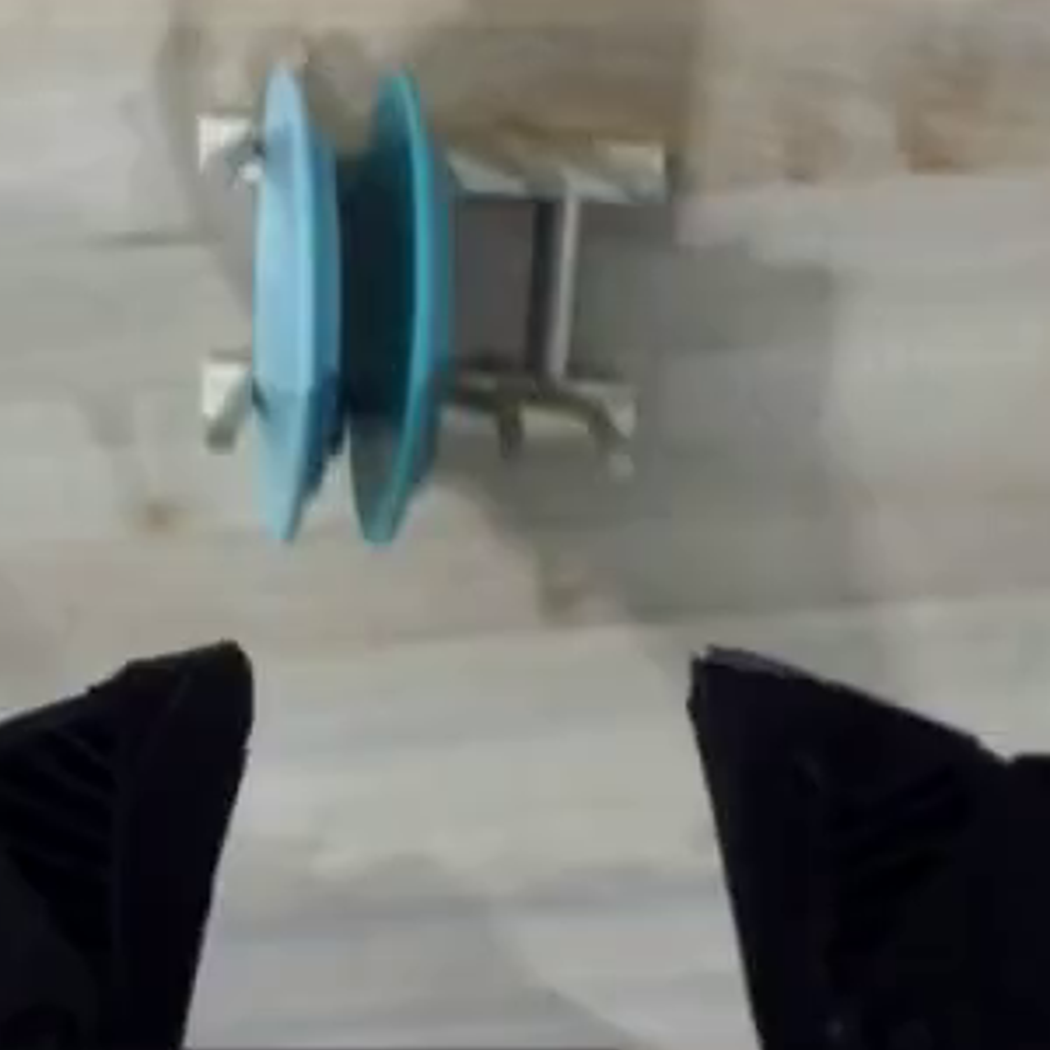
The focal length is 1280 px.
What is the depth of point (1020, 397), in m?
0.393
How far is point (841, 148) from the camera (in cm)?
36.2
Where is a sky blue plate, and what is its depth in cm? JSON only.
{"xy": [295, 211], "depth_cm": 26.3}
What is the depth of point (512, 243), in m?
0.370
